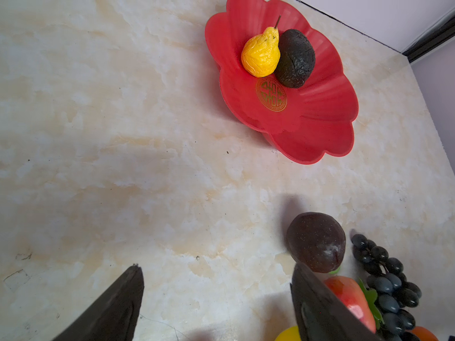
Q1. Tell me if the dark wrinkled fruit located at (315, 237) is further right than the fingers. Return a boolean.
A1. True

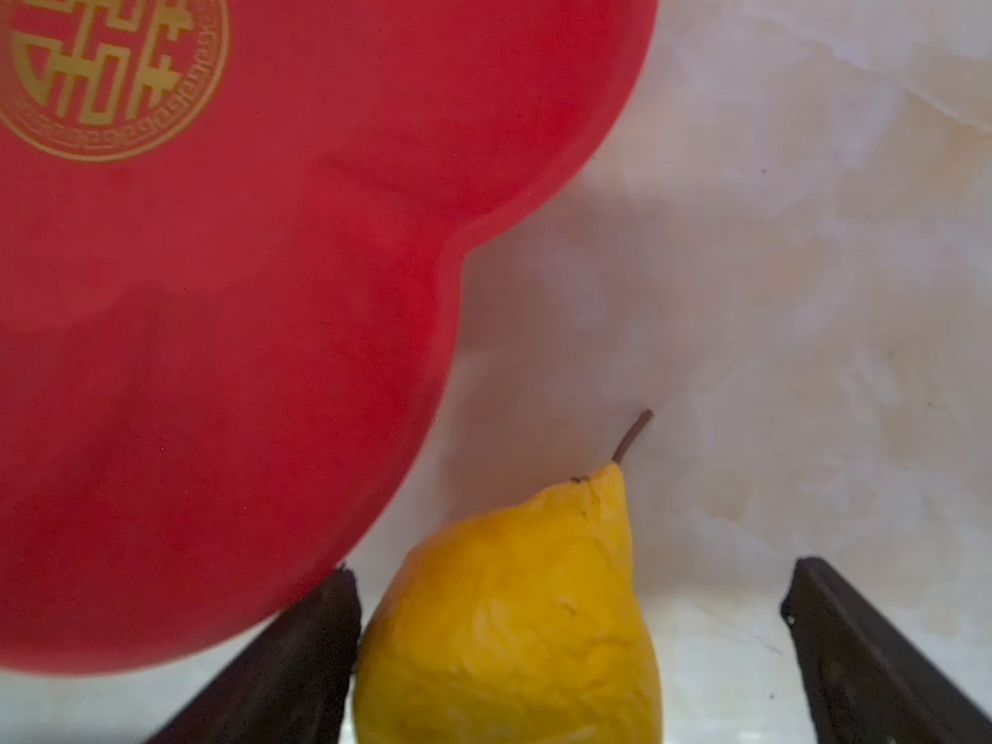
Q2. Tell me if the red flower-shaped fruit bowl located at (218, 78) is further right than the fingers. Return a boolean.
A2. False

